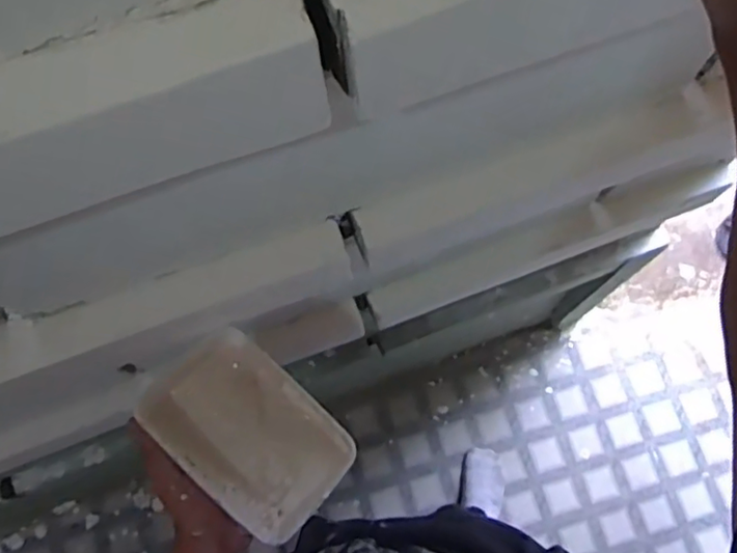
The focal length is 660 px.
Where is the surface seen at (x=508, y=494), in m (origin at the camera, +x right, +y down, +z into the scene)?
(0.318, 0.496, 1.496)

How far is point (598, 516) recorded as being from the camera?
1491 millimetres

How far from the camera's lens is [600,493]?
59.42 inches

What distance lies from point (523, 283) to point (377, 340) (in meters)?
0.264

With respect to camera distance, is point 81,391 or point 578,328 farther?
point 578,328

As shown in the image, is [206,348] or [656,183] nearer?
[206,348]

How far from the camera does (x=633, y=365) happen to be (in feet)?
5.278

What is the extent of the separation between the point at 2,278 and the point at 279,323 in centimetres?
36.3

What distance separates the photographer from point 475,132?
52.6cm

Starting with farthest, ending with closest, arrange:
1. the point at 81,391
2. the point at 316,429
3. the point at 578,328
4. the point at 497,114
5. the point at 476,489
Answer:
the point at 578,328 → the point at 476,489 → the point at 81,391 → the point at 316,429 → the point at 497,114

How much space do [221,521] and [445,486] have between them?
1.048 meters

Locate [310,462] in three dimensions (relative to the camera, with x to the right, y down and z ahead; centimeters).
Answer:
(-5.0, 16.0, 57.1)

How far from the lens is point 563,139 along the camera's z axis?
55.9cm

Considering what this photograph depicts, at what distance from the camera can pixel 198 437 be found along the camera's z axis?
0.573 meters

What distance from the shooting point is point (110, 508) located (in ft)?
4.784

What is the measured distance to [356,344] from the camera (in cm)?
108.1

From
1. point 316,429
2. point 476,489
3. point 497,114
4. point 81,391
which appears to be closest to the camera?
point 497,114

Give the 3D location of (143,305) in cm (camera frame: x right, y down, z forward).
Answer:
(-18.2, 2.4, 53.8)

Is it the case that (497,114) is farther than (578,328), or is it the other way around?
(578,328)

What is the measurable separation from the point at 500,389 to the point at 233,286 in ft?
3.734

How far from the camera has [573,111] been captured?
21.01 inches

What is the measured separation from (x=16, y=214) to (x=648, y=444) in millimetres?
1513

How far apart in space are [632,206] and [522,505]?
0.890 meters
